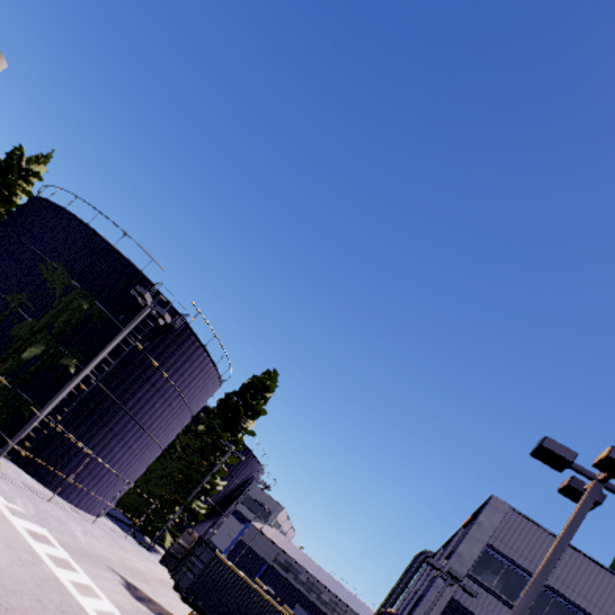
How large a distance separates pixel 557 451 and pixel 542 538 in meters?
18.8

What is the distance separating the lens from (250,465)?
156 feet

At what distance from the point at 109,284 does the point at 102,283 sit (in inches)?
13.7

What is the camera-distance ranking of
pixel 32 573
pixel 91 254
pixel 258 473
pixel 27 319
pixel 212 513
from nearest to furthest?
pixel 32 573 → pixel 27 319 → pixel 91 254 → pixel 212 513 → pixel 258 473

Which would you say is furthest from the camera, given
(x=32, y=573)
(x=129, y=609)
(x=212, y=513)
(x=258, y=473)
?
(x=258, y=473)

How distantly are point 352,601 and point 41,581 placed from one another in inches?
2607

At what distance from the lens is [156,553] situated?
119 feet

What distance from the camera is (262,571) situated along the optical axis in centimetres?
6642

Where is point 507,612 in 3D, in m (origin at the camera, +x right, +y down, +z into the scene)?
(9.40, 14.58, 23.65)

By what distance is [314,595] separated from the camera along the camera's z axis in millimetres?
64623

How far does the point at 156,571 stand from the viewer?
2966 cm

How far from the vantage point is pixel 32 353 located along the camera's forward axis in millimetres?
23622

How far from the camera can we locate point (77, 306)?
85.6ft

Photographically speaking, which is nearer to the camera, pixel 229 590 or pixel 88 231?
pixel 229 590

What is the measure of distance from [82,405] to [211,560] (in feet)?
35.8

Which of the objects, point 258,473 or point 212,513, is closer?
point 212,513

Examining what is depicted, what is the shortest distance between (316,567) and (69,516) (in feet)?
198

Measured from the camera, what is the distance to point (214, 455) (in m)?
39.6

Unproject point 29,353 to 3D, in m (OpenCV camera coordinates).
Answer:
(-14.07, 2.31, 23.50)

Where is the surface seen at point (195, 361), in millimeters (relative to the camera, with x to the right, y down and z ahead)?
(-7099, 3451, 30530)

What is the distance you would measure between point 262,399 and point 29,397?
22503 millimetres

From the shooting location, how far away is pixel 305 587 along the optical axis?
65232 mm

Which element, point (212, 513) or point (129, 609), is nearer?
point (129, 609)
